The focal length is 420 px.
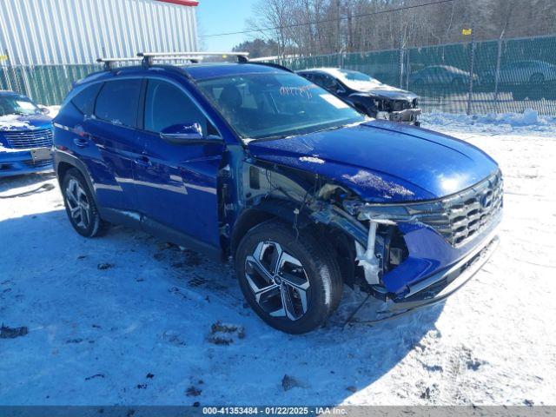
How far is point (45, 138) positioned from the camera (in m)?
8.09

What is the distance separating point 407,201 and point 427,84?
566 inches

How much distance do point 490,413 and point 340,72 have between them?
10626 mm

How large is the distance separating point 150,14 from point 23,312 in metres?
23.6

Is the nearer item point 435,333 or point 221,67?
point 435,333

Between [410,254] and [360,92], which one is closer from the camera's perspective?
[410,254]

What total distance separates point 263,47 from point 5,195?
38.1 metres

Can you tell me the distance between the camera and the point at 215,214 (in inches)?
131

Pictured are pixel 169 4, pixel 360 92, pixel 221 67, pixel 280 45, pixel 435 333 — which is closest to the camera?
pixel 435 333

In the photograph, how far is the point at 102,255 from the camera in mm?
4645

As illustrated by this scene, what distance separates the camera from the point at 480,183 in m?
2.86

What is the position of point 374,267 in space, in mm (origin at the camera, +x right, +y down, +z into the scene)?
(595, 360, 2559)

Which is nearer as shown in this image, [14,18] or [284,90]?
[284,90]

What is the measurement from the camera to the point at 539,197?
223 inches

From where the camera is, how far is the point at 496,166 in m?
3.28

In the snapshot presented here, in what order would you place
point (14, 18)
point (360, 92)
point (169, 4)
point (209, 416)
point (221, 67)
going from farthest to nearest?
1. point (169, 4)
2. point (14, 18)
3. point (360, 92)
4. point (221, 67)
5. point (209, 416)

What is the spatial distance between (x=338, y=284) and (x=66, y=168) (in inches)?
161

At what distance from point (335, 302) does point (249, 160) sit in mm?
1191

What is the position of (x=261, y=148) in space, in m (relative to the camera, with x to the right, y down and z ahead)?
(-0.12, -0.44, 3.05)

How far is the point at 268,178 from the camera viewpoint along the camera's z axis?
3.00 metres

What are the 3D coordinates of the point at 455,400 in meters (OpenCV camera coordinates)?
(1.06, 1.15, 2.48)

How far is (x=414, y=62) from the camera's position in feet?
50.4

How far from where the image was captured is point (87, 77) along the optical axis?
505 cm
